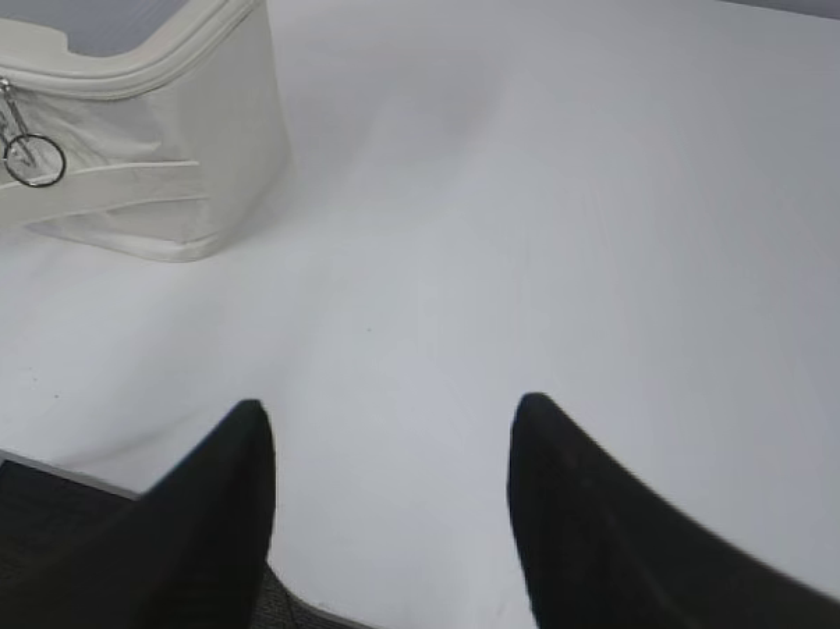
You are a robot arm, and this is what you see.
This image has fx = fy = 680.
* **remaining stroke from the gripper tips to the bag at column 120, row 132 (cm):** 27.0
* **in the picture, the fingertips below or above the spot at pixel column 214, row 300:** below
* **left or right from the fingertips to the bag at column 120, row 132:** left
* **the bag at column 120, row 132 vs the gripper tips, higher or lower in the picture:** higher
